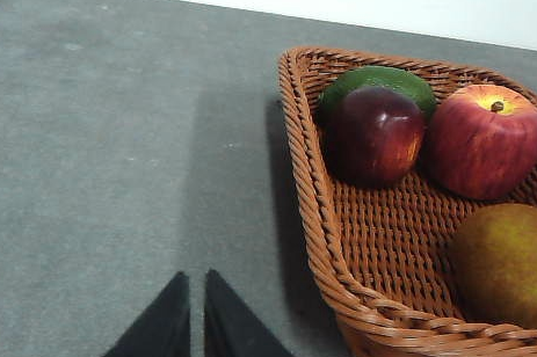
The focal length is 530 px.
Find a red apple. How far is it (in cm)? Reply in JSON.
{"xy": [486, 136], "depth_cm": 32.3}
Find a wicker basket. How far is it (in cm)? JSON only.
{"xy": [376, 243], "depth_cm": 30.8}
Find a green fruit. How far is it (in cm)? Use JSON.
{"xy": [401, 81], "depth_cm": 38.6}
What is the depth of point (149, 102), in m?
0.448
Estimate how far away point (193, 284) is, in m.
0.279
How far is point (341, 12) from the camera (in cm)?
70.3
